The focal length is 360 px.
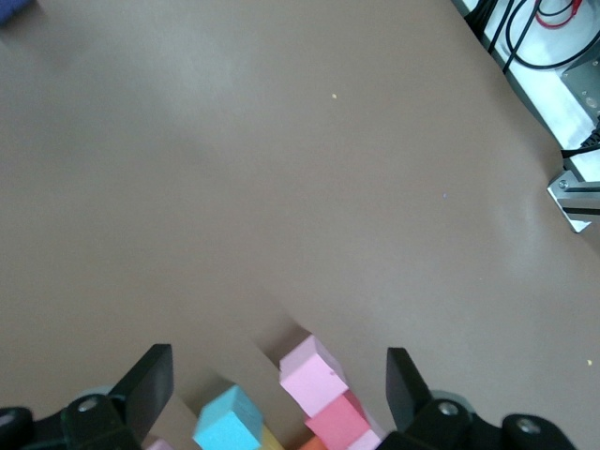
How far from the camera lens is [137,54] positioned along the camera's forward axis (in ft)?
1.464

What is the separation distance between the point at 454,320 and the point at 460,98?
30.1cm

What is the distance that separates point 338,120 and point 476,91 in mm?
189

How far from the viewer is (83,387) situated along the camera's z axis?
1.568 feet

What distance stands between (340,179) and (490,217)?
0.214 metres

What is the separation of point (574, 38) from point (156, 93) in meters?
0.547

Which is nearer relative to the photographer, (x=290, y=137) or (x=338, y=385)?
(x=338, y=385)

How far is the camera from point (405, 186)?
0.484m

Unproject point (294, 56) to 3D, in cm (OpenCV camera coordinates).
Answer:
(-1.0, -21.9, 46.0)

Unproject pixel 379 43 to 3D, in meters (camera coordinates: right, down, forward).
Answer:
(0.098, -0.239, 0.466)

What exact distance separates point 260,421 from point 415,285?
0.278 m

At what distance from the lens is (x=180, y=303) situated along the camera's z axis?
1.566 feet

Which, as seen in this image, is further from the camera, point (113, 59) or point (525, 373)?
point (525, 373)

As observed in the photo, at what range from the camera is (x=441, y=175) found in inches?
19.13

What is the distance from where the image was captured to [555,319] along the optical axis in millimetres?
515

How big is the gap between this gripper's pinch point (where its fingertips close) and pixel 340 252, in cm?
32.9

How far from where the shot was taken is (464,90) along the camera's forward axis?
0.478 m

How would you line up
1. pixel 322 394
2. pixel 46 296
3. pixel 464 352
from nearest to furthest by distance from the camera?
pixel 322 394 < pixel 46 296 < pixel 464 352

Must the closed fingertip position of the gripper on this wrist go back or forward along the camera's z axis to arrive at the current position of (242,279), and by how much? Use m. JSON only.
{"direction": "forward", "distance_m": 0.316}

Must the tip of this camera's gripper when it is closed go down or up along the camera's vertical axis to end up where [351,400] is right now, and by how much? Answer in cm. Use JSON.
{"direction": "down", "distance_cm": 15.3}

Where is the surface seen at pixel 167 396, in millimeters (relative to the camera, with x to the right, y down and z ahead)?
(-55, 67, 145)

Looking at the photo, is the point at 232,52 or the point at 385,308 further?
the point at 385,308

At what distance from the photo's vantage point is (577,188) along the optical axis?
47.3 centimetres

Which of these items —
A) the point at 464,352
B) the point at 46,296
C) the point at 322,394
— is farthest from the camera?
the point at 464,352

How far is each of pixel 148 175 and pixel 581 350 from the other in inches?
25.62

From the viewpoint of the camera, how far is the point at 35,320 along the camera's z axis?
0.466 metres

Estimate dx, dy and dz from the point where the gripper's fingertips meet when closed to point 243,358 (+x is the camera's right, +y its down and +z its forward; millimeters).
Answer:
(-70, 113, 326)
